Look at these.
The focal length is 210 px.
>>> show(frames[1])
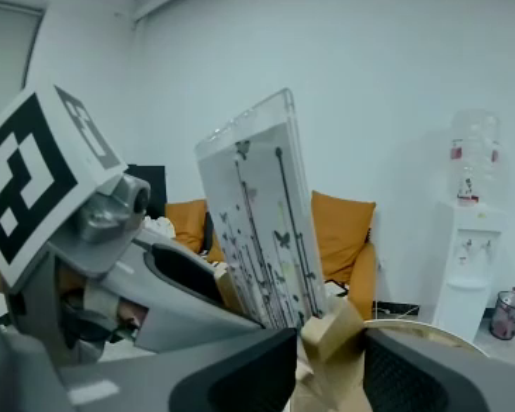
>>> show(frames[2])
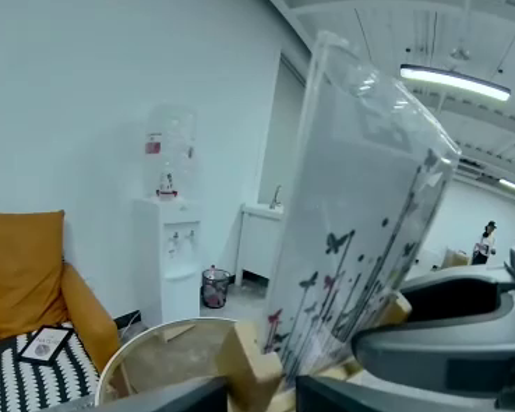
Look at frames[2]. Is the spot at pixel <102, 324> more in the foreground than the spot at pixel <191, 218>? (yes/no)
yes
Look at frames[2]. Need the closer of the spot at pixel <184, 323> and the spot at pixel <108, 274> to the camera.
spot at pixel <184, 323>
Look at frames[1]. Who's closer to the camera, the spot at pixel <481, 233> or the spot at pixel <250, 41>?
spot at pixel <481, 233>
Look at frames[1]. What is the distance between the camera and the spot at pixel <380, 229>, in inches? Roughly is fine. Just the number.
43
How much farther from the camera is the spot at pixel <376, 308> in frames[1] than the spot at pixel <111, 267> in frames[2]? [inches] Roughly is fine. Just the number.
6
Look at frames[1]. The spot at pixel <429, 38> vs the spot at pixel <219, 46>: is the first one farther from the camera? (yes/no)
no
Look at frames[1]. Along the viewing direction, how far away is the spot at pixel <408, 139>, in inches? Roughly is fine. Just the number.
38
